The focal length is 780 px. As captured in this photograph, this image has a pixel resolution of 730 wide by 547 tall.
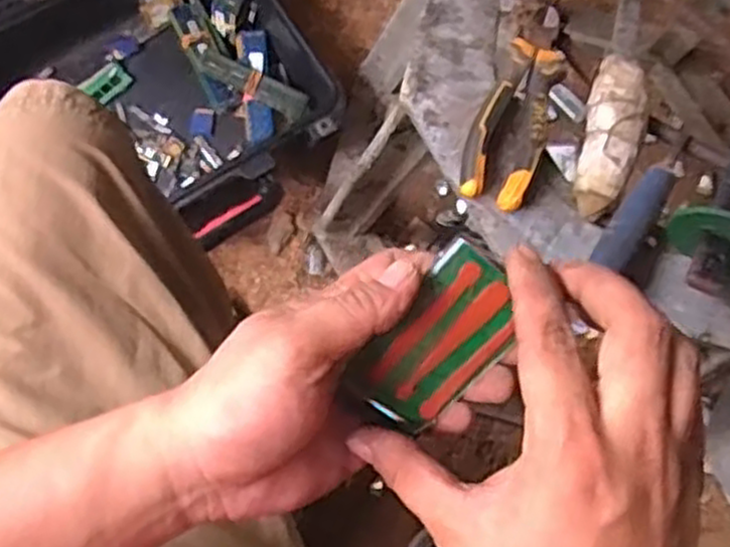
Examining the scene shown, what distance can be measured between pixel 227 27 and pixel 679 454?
29.80 inches

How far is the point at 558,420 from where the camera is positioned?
26.1 cm

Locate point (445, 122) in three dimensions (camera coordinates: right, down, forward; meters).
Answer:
(0.057, -0.107, 0.555)

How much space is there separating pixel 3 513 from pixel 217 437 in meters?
0.084

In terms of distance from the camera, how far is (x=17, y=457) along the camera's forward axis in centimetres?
28.7

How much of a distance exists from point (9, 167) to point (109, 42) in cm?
52.1

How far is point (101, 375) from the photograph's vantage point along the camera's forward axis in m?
0.419

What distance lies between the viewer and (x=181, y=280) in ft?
1.519

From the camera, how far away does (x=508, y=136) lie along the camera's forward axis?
22.04 inches

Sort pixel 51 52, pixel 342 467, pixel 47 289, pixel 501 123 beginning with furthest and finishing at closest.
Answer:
pixel 51 52 → pixel 501 123 → pixel 47 289 → pixel 342 467

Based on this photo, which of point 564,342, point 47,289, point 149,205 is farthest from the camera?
point 149,205

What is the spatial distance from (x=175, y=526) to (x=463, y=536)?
11.0 centimetres

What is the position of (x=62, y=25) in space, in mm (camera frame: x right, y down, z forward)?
(-334, -275, 847)

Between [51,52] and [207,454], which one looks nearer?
[207,454]

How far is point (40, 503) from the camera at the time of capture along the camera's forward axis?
277 mm

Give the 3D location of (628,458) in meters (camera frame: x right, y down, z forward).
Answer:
(0.087, 0.061, 0.261)

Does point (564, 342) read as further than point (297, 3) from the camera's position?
No

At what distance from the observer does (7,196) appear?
0.425m

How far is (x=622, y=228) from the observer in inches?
20.70

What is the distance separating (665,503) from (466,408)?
0.091m

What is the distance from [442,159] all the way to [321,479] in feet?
0.979

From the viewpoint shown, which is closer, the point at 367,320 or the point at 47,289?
the point at 367,320

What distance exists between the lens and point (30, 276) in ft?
1.350
